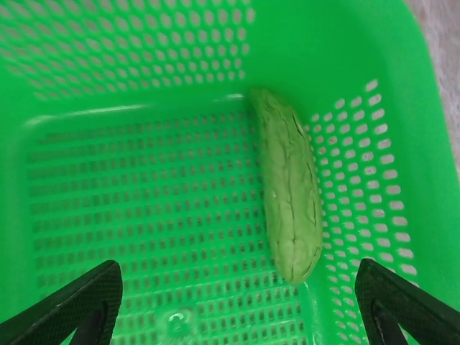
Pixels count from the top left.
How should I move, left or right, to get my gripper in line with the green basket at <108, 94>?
left
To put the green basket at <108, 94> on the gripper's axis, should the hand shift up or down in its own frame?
up
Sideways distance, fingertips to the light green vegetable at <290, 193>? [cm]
right: 3.3 cm
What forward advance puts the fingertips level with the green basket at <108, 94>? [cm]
11.4 cm
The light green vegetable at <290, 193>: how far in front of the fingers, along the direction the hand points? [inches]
3.2 in
